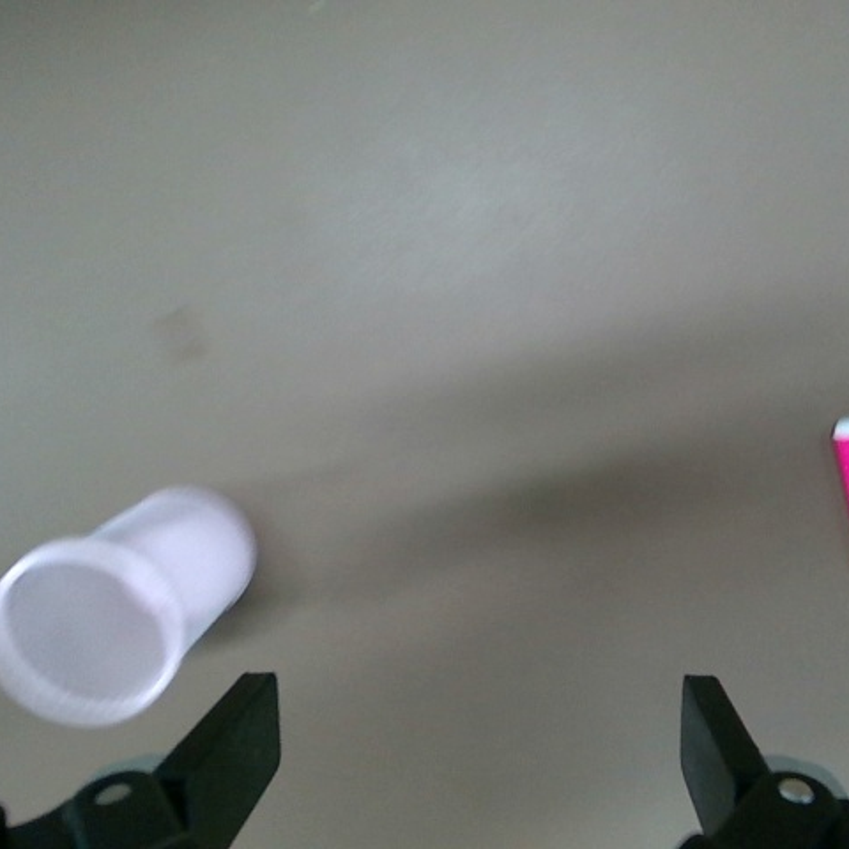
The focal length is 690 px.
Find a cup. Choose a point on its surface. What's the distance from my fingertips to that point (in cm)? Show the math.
Where the fingertips would meet: pixel (482, 691), depth ~ 16.4 cm
Cup: pixel (124, 602), depth ~ 34.3 cm
Forward = object depth - fingertip depth = 34.3 - 16.4 = 17.9 cm
Right of the fingertips ~ -19.2 cm
Down from the fingertips ~ 2.4 cm
Total distance = sqrt(forward**2 + right**2 + down**2) = sqrt(17.9**2 + (-19.2)**2 + 2.4**2) = 26.4 cm
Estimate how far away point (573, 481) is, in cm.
40.5
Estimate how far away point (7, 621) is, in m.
0.330
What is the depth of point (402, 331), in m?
0.382
